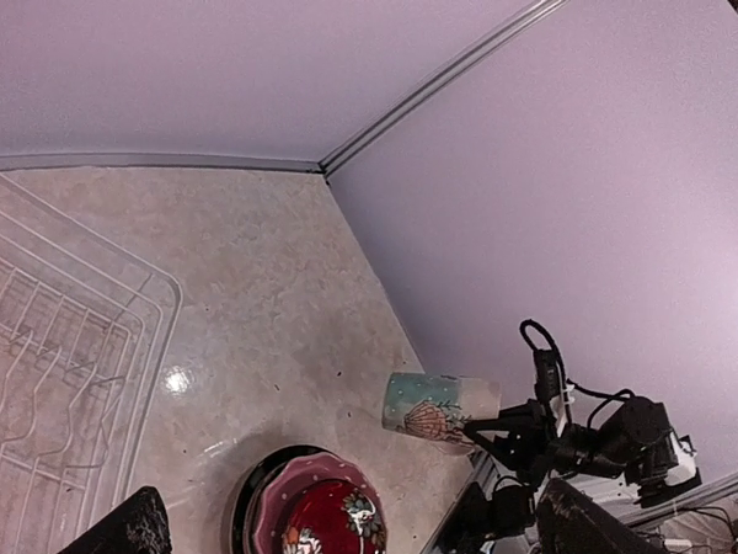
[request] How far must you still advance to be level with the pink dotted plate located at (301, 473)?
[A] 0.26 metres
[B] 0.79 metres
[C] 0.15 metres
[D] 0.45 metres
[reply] A
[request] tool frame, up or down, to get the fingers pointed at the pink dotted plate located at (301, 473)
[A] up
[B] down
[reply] B
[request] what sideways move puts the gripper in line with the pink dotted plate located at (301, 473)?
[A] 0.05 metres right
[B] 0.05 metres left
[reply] B
